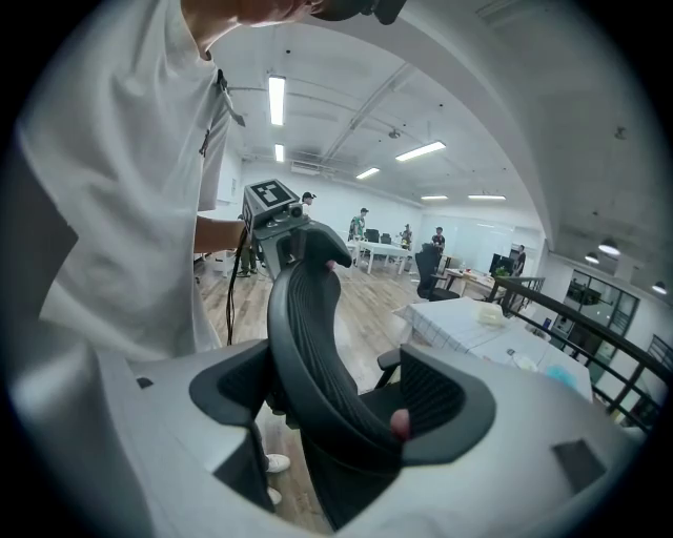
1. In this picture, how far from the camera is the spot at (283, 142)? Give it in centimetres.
Roughly 375.4 cm.
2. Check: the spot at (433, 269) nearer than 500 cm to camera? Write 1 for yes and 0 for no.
1
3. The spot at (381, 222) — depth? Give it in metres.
Roughly 6.075 m.
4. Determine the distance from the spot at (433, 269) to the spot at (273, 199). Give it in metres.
2.606 m or so.
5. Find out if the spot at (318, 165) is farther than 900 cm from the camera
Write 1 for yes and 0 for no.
0
